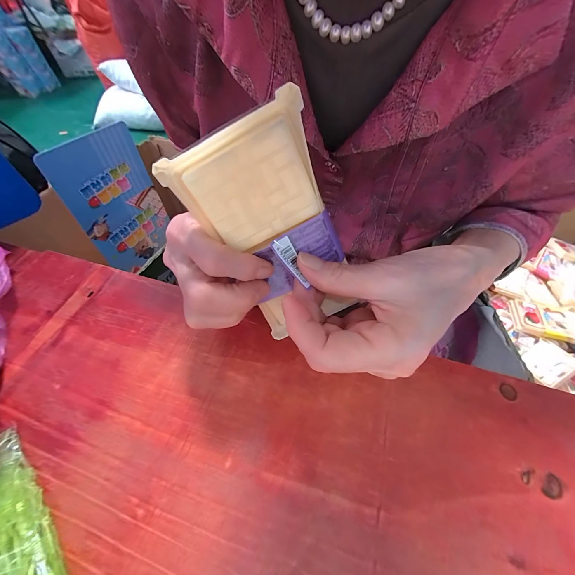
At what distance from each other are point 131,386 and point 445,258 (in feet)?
0.765

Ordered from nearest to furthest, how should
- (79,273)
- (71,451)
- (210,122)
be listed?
(71,451) < (210,122) < (79,273)

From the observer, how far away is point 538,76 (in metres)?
0.153

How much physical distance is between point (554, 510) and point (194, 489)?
0.724 ft

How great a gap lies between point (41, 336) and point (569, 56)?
0.413 meters

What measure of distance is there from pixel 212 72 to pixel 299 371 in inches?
9.70

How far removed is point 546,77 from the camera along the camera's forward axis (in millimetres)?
150

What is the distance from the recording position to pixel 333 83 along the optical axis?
181 millimetres

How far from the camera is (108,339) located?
0.220 meters

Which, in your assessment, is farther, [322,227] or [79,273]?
[79,273]

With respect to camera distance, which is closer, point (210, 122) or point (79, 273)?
point (210, 122)

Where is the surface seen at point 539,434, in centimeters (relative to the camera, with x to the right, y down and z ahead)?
(17.2, 10.1, 17.5)

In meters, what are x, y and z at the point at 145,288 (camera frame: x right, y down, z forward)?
(-0.138, 0.001, 0.249)

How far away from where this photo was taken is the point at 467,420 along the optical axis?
0.182 m

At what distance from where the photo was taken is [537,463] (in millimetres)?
167

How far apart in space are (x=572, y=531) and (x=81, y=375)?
34.1 centimetres

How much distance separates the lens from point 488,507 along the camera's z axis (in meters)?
0.156

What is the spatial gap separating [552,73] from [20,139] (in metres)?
0.955

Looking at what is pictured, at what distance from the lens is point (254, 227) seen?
5.86 inches

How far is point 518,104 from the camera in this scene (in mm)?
165

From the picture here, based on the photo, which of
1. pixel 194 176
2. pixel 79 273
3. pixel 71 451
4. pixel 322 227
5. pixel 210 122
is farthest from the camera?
pixel 79 273

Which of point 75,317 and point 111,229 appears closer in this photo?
point 75,317

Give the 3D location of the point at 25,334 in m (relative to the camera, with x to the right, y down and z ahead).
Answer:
(-0.228, 0.041, 0.223)
